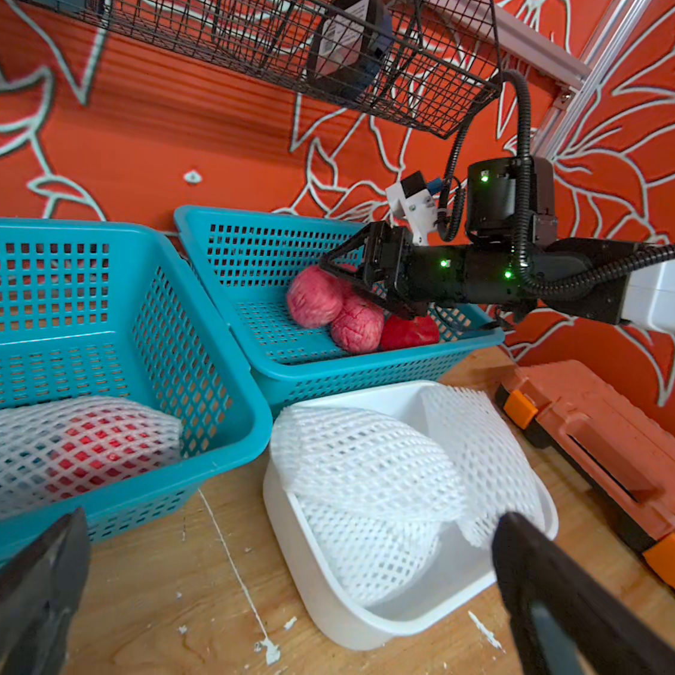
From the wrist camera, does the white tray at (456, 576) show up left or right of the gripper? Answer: Right.
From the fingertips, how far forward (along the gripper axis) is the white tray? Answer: 107 mm forward.
